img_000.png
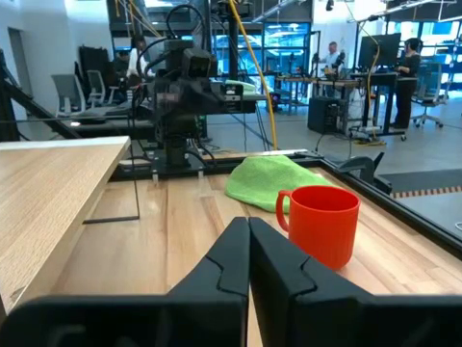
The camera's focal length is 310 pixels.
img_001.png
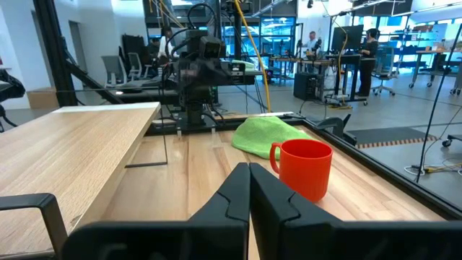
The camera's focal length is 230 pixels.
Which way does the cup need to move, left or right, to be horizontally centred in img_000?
left
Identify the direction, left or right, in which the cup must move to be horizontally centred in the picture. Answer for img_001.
left
